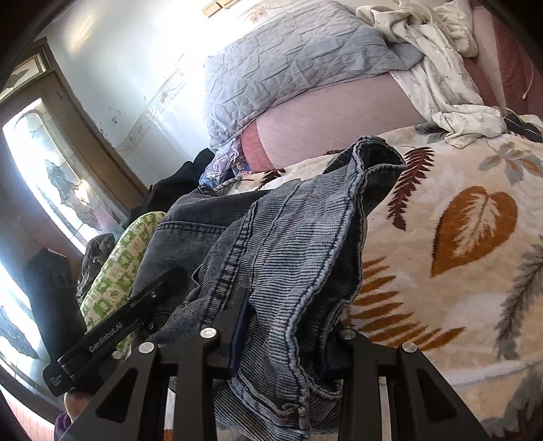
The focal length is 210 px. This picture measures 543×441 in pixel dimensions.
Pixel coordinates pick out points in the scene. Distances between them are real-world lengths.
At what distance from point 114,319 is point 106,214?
1.187 meters

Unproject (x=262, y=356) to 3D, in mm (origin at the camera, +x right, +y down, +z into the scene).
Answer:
(-5, 52, 83)

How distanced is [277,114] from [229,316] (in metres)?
0.559

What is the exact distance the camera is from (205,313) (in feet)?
0.388

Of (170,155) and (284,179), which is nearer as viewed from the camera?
(284,179)

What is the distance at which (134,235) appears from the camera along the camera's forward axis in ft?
1.525

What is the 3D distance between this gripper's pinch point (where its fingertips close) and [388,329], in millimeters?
124

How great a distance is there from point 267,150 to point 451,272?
0.532m

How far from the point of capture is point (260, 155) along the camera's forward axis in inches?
22.67

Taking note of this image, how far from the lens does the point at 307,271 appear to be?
76 millimetres

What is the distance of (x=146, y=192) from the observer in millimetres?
1121

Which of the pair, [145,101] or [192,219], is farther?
[145,101]

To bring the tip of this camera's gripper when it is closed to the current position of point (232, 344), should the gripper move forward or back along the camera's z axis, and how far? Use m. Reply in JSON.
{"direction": "back", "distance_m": 0.054}

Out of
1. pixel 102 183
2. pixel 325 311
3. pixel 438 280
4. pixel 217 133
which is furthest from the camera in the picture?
pixel 102 183

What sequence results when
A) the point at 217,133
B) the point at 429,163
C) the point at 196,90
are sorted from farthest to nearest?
the point at 196,90
the point at 217,133
the point at 429,163

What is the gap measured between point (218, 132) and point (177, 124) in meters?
0.480

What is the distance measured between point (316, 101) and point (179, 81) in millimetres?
689

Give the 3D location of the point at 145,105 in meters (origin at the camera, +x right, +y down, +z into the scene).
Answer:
(-0.690, -0.715, 0.779)

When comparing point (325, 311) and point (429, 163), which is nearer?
point (325, 311)

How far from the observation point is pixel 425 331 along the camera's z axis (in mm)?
140

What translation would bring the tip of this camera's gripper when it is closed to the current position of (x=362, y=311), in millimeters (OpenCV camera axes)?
(90, 39, 67)

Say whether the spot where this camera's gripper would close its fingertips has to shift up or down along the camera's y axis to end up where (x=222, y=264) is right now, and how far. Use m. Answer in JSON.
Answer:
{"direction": "up", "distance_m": 0.021}

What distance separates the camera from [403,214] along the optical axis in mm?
246

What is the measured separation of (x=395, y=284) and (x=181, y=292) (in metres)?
0.212

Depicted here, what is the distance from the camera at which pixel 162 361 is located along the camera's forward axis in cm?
6.2

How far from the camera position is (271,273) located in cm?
9.3

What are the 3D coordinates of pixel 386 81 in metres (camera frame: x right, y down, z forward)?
(0.262, -0.370, 0.332)
